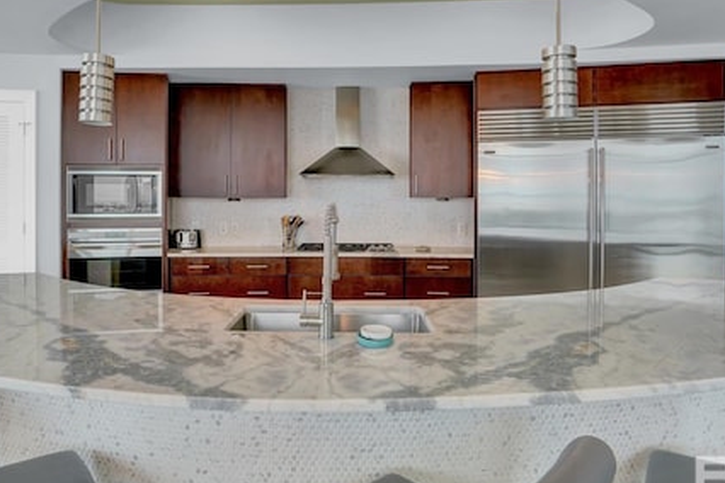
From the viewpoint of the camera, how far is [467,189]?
4.75 m

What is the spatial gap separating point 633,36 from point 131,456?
12.2ft

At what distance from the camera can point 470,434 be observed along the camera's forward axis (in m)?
1.49

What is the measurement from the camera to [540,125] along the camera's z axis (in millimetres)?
4221

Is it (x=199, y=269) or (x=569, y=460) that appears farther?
(x=199, y=269)

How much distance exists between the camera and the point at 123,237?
430 centimetres

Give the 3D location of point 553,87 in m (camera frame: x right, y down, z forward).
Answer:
(0.56, -0.46, 1.71)

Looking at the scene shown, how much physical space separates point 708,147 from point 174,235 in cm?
411

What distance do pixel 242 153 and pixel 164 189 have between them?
725 mm

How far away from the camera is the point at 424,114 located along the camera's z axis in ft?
15.4

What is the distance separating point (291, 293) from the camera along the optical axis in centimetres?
453

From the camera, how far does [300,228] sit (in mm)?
5064

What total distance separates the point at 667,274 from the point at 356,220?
2.41 meters

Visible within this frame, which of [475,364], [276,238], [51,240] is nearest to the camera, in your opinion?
[475,364]

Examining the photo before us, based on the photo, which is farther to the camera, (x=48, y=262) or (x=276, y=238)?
(x=276, y=238)

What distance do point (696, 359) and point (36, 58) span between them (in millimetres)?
4409

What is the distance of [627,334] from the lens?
1751mm

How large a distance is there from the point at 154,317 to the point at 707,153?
149 inches

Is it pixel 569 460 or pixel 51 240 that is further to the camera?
pixel 51 240

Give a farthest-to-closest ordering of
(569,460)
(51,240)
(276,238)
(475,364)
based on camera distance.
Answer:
(276,238) → (51,240) → (475,364) → (569,460)

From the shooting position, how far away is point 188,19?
4.03m

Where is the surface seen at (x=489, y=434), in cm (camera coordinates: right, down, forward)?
(32, 48, 150)

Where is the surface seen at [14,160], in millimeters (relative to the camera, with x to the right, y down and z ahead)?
(-2556, -594, 4076)
